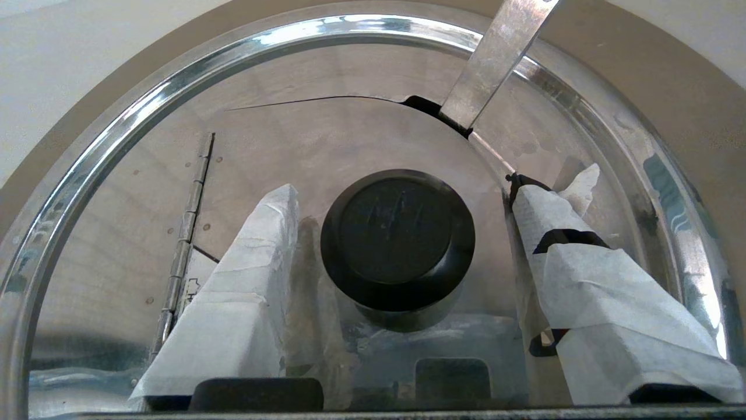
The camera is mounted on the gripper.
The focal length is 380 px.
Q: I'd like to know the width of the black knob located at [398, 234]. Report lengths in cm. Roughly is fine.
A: around 4 centimeters
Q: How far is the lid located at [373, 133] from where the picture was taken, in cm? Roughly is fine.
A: around 16 centimeters
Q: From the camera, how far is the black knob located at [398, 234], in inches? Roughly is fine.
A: around 4 inches
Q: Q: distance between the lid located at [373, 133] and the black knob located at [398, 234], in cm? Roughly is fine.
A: around 6 centimeters
